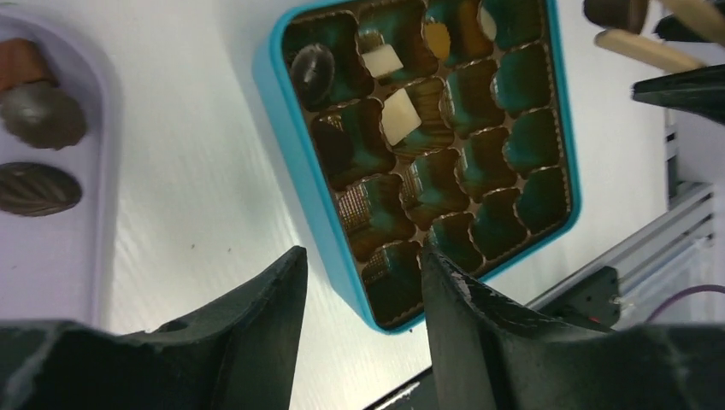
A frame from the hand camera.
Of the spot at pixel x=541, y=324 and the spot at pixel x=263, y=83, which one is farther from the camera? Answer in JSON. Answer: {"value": "spot at pixel x=263, y=83"}
